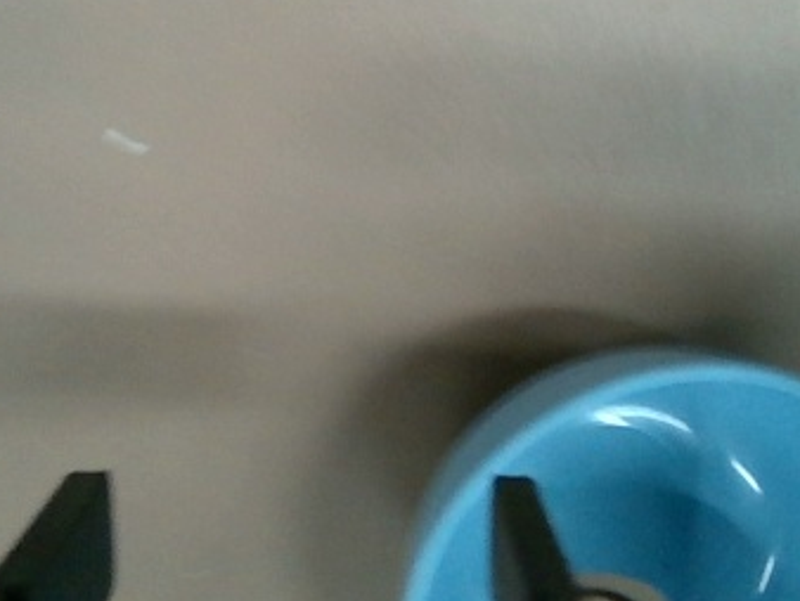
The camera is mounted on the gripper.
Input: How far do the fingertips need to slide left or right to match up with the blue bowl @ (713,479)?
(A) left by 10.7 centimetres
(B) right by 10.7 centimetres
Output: (B)
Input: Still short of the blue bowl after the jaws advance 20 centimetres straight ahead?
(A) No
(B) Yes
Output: (A)
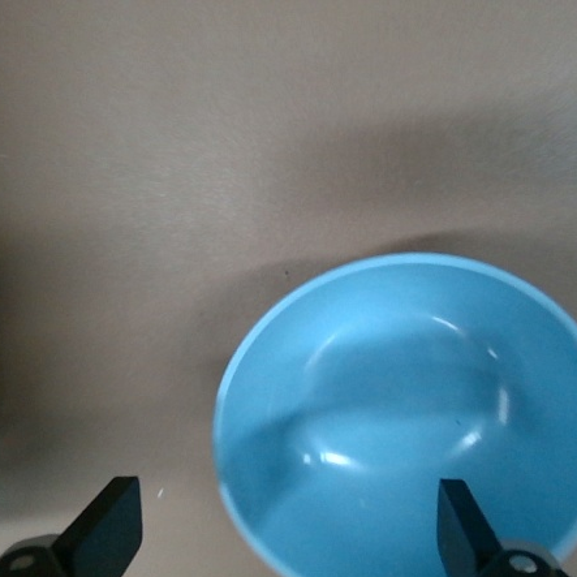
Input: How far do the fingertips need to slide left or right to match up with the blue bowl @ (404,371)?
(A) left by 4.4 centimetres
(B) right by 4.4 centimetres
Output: (B)
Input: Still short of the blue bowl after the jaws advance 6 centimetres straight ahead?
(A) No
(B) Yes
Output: (A)
